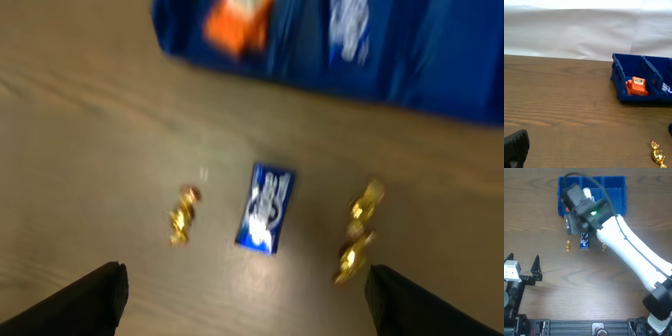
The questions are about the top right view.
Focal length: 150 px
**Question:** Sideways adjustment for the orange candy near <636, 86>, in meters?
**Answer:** right: 0.081 m

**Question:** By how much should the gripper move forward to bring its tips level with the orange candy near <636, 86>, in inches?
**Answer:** 11.3 in

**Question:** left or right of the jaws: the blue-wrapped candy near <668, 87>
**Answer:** right

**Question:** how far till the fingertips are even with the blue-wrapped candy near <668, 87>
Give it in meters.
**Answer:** 0.357 m

